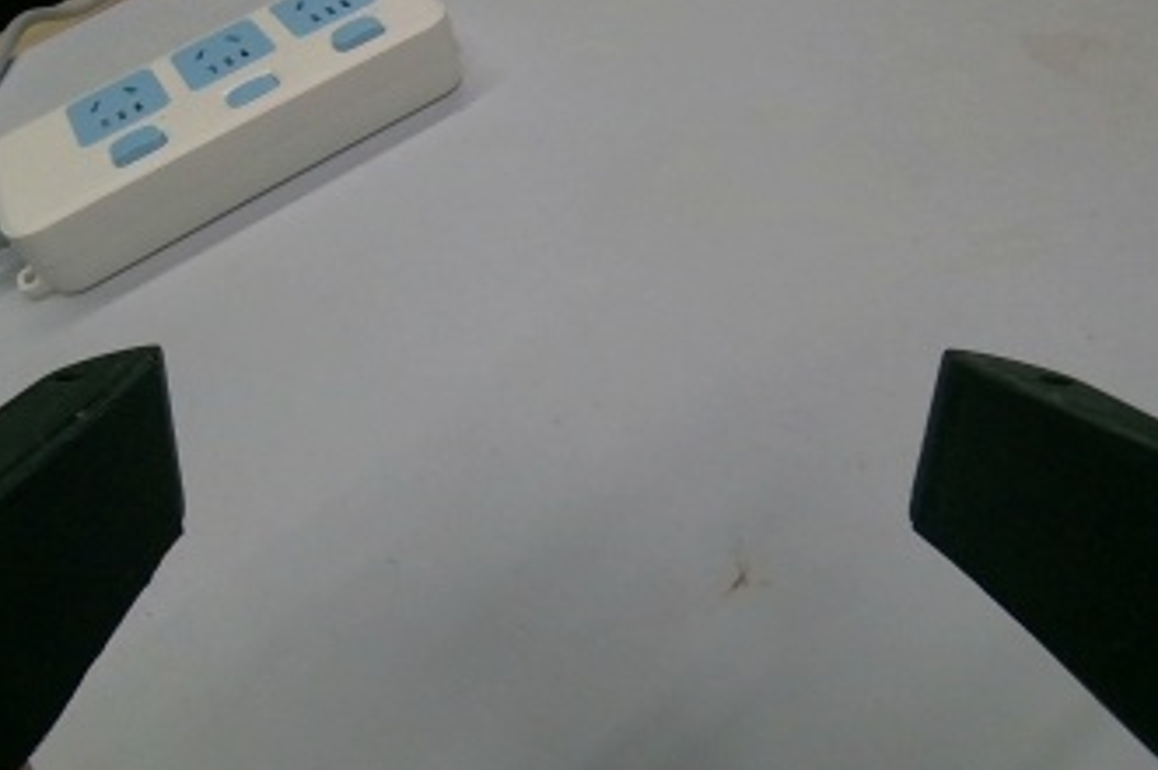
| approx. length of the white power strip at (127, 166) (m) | 0.162 |
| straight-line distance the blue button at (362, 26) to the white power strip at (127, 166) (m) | 0.092 |
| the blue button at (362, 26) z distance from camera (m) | 0.262 |
